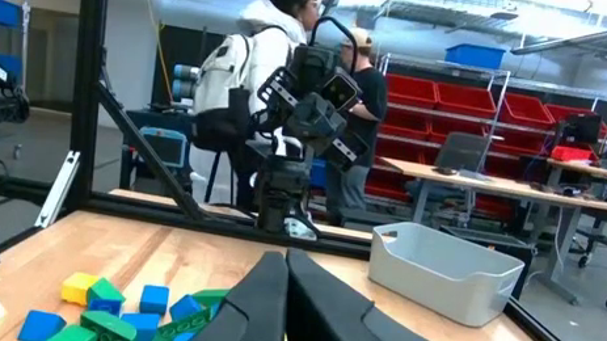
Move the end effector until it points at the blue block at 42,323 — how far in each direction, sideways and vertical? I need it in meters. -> left: 0.210, down: 0.209
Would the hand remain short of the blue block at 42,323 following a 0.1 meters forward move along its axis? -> yes
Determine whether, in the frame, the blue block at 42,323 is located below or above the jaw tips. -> below
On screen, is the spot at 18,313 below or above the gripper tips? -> below
